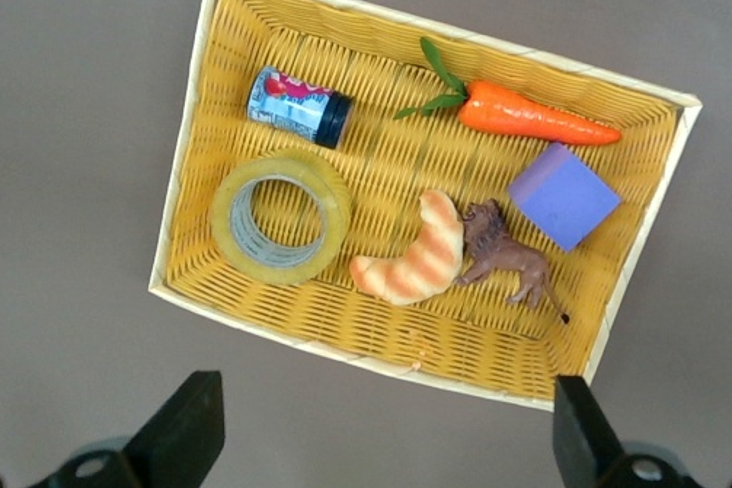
Prompt: Teleop check — nudging the hand 20 in forward, would it still be short of the small brown toy animal near (494, 249)?
Response: no

Prompt: Teleop check — nudging the hand 7.6 in forward, would it still be short of the tape near (277, 264)?
Response: yes

Prompt: Teleop check — nudging the hand 20 in forward, would it still be short of the croissant near (416, 276)?
Response: no

Prompt: Teleop check — nudging the hand 20 in forward, would it still be short of the toy carrot near (494, 108)?
Response: no

